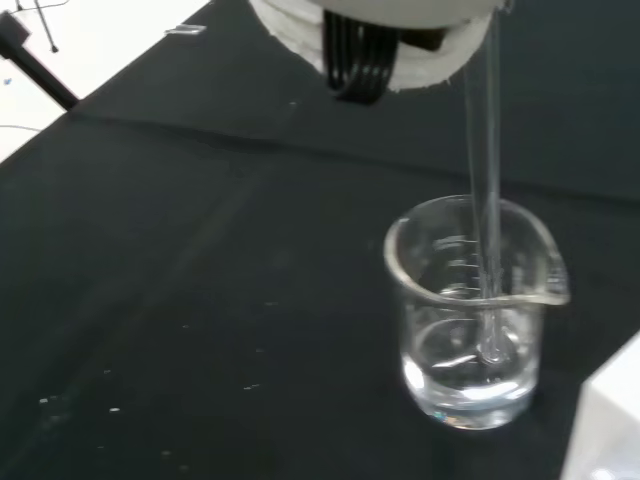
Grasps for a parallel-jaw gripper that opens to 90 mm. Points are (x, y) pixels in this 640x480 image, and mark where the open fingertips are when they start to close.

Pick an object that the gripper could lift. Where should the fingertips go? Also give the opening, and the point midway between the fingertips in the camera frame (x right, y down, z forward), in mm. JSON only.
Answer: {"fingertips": [[371, 288], [578, 295]], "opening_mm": 90, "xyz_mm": [66, 23, 276]}

